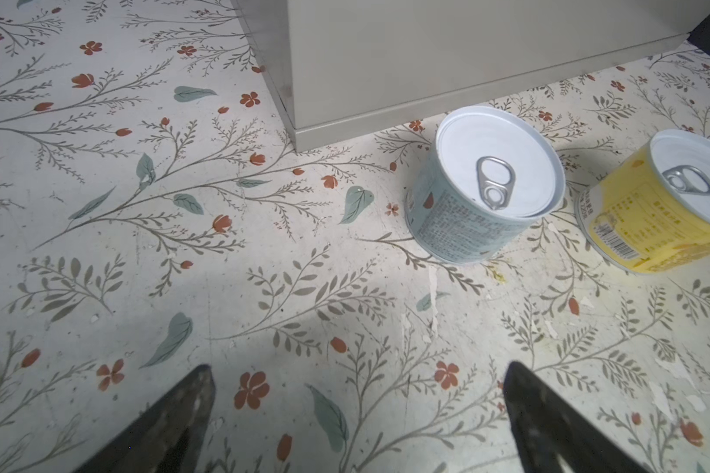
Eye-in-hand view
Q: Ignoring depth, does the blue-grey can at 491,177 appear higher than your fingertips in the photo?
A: Yes.
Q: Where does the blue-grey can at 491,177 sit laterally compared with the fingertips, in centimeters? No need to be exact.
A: 8 cm to the right, approximately.
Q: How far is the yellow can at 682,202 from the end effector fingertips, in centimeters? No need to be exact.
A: That's about 21 cm.
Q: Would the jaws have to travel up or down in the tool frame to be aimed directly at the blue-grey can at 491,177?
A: You'd move up.
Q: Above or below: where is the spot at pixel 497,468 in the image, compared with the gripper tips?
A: The spot at pixel 497,468 appears below the gripper tips in the image.
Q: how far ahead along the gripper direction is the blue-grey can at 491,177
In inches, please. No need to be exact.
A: Estimated 3 in.
